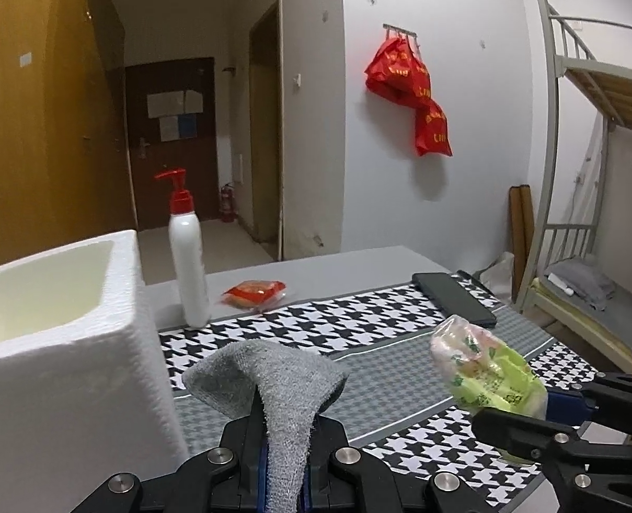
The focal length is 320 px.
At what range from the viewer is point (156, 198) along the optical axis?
3.490 m

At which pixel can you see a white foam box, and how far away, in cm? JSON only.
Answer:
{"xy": [34, 364], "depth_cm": 9.0}

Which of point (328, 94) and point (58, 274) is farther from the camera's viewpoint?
point (328, 94)

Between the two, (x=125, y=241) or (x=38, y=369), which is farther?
(x=125, y=241)

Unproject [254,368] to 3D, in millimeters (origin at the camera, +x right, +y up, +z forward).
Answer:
(-21, -38, 104)

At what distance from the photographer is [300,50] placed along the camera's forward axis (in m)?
1.604

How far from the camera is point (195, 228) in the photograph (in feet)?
1.192

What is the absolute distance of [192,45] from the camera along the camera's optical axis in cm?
302.3

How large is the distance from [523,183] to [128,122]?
3.920m

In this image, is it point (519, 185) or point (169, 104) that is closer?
point (519, 185)

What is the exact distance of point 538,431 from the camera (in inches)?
3.94

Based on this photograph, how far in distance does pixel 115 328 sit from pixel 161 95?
3.945 metres

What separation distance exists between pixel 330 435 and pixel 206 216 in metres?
4.025

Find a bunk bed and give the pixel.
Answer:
(552, 120)

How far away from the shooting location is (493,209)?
1.947 meters

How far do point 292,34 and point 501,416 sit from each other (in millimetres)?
2129

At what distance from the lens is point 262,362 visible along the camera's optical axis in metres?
0.104

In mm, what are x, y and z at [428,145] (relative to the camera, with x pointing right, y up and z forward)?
(560, 561, 1463)

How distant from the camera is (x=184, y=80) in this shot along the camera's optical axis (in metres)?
3.153

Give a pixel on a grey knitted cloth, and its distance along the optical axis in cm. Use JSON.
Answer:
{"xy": [274, 385], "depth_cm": 8.9}
